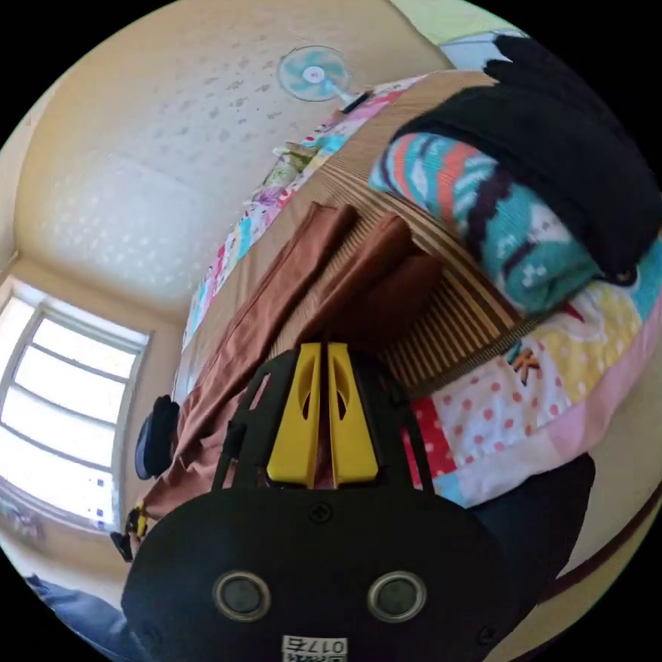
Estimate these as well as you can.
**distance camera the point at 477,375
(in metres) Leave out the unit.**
0.176

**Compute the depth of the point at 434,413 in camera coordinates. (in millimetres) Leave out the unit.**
186

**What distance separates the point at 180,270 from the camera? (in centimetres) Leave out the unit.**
174.0

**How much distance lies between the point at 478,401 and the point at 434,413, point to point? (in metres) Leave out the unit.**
0.045

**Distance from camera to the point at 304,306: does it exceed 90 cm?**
Nope

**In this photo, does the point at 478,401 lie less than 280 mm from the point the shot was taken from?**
Yep

